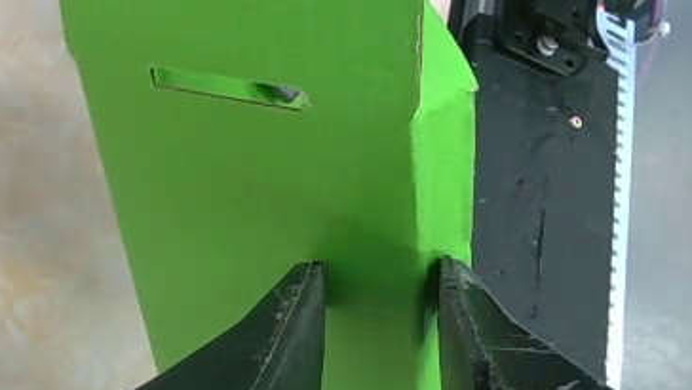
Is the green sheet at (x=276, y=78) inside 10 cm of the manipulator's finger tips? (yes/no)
yes
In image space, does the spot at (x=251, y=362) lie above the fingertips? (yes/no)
no
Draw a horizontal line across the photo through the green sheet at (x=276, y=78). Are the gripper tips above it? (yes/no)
no
